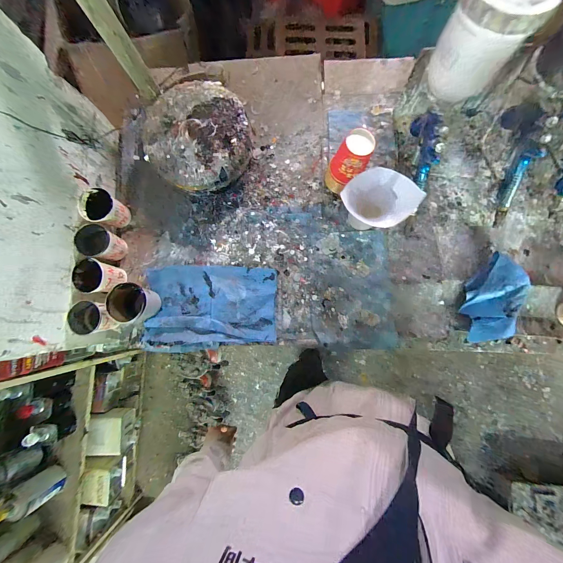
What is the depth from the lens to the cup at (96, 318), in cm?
52.2
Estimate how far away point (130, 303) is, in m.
0.501
